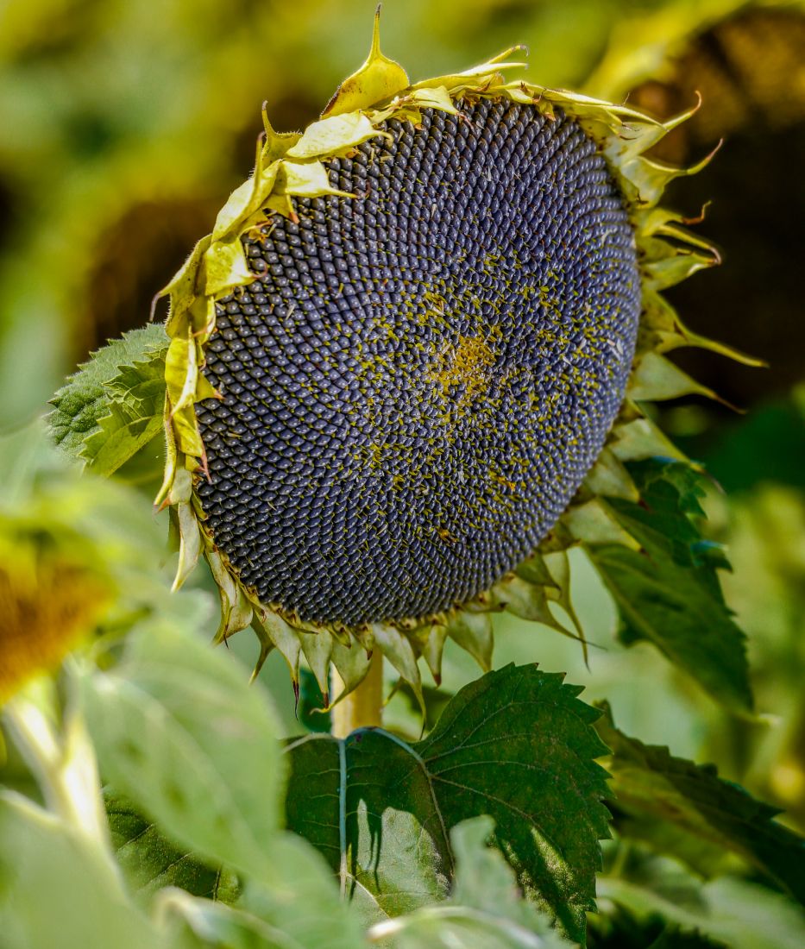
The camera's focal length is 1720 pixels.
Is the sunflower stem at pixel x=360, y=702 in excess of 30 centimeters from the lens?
Yes
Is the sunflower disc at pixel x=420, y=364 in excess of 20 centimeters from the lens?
Yes
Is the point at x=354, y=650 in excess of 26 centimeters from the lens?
Yes
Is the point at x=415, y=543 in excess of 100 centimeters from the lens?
No
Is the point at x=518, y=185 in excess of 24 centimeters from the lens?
Yes
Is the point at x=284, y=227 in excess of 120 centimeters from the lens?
No
